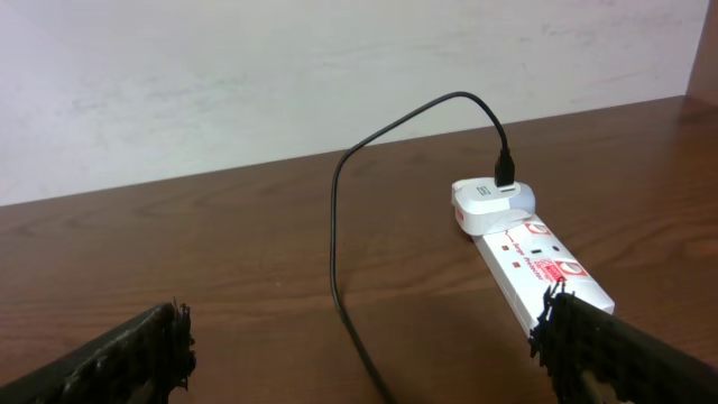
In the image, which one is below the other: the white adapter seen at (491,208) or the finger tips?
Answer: the finger tips
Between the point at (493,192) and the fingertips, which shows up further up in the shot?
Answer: the point at (493,192)
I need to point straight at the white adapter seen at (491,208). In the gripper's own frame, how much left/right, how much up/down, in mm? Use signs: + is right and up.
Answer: (+126, -77)
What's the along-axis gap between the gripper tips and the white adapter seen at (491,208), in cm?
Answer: 23.6
